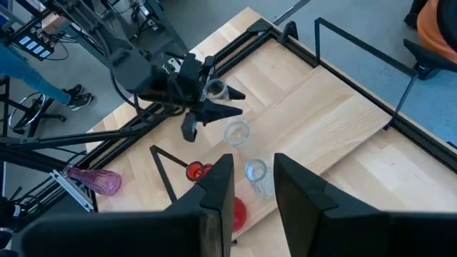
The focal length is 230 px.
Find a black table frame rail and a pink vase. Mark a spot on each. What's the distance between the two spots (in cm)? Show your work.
Black table frame rail: pixel (260, 31), depth: about 72.8 cm
Pink vase: pixel (102, 180), depth: about 63.7 cm
Offset across the image: about 63.6 cm
Depth offset = 72.8 - 63.7 = 9.1 cm
Straight-line distance = sqrt(offset across the image^2 + depth offset^2) = sqrt(63.6^2 + 9.1^2) = 64.2 cm
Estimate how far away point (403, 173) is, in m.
0.43
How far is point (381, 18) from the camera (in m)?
1.58
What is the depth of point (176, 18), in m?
2.40
